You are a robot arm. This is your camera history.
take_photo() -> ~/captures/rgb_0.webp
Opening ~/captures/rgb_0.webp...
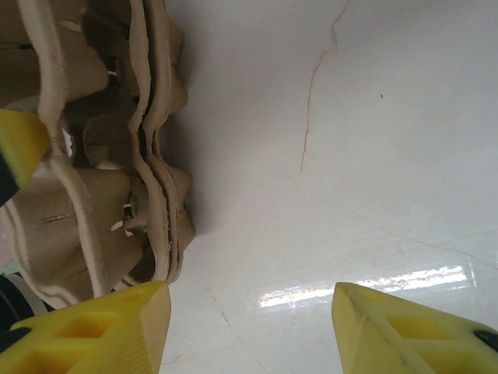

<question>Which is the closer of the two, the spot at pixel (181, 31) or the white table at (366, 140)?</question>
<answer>the white table at (366, 140)</answer>
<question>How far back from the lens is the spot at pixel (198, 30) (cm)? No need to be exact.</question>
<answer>22 cm</answer>
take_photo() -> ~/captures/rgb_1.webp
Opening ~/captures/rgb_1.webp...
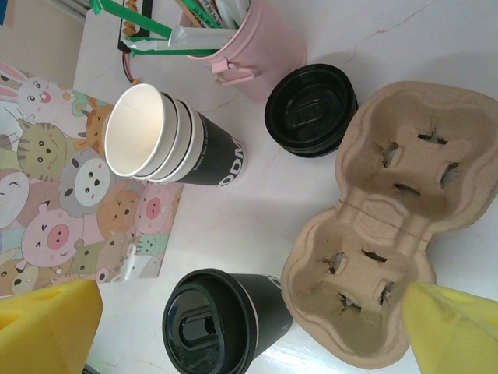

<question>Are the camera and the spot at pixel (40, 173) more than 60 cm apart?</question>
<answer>no</answer>
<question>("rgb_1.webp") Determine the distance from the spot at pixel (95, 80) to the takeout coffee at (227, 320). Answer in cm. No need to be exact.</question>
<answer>60 cm</answer>
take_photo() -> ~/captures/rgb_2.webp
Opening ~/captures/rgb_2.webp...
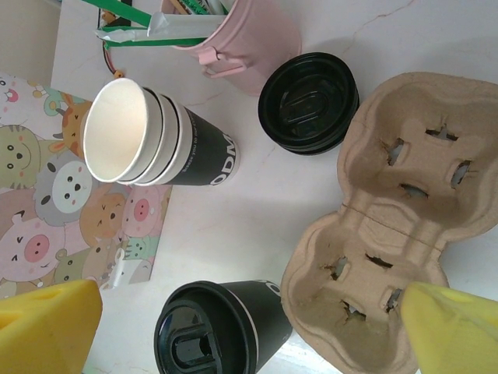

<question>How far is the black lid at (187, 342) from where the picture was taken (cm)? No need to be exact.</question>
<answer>21 cm</answer>
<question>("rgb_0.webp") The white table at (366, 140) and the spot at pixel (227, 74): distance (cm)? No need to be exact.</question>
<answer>10 cm</answer>
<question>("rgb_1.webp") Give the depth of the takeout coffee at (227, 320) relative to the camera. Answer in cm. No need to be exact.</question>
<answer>22 cm</answer>
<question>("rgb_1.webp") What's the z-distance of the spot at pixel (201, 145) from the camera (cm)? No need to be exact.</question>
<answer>30 cm</answer>
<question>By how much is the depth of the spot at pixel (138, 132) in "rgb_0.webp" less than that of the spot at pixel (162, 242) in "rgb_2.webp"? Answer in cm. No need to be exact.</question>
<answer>22 cm</answer>
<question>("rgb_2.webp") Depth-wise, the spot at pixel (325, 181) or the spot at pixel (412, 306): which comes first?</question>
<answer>the spot at pixel (412, 306)</answer>
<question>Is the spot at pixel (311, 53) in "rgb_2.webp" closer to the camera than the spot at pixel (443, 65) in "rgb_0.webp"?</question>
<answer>no</answer>
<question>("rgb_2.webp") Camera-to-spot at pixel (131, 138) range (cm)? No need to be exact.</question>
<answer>31 cm</answer>
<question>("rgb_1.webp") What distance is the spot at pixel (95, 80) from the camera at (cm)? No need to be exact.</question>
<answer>63 cm</answer>
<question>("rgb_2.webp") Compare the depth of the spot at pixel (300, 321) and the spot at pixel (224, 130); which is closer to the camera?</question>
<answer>the spot at pixel (300, 321)</answer>
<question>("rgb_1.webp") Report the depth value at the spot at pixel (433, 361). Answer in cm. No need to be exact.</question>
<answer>8 cm</answer>
